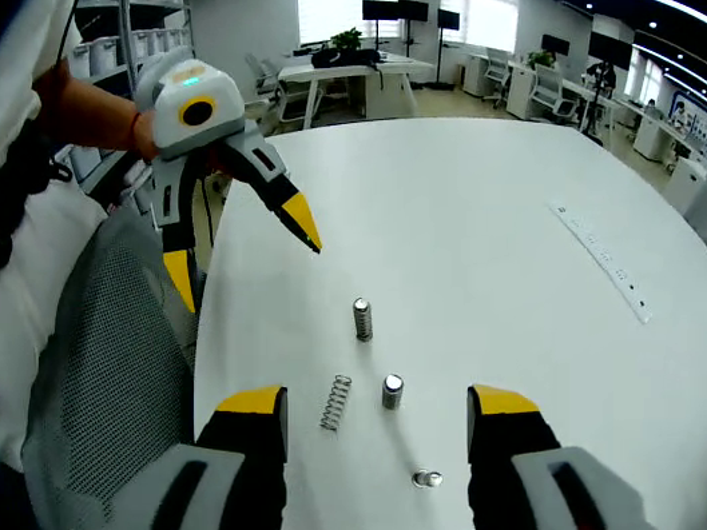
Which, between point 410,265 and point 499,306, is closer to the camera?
point 499,306

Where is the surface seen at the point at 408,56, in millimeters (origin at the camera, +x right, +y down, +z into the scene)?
(803, -3342, 3556)

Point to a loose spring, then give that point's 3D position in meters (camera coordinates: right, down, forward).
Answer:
(336, 401), at (-0.018, 0.127, 0.241)

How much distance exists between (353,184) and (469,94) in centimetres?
461.5

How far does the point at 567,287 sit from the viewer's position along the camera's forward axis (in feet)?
0.993

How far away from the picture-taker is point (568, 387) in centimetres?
21.4

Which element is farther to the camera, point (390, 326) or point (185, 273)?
point (390, 326)

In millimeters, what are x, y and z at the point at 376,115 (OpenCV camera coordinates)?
(213, -1562, 2646)

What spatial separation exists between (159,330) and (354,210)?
33.5 centimetres

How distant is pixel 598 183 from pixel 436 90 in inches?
174.71

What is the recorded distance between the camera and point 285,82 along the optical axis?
1901 millimetres

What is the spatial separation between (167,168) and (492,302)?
1.189 feet

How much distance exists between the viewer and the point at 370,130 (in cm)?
68.5

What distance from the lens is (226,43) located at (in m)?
2.942

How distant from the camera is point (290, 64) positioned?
2.316 m

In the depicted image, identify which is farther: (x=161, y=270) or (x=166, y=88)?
(x=161, y=270)

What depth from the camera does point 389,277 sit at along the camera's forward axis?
343 millimetres

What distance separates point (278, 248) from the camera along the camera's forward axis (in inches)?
15.43
